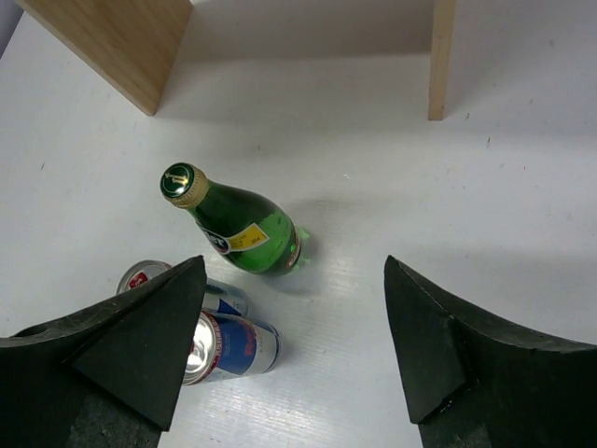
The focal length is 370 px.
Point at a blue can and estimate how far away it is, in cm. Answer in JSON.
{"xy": [233, 347], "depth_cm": 27.1}
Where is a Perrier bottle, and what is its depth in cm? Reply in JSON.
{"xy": [243, 224], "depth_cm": 27.9}
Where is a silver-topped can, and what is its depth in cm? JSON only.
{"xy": [222, 298], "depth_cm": 33.4}
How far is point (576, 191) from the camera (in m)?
0.333
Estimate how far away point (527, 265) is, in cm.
32.7
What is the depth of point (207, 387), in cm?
37.6
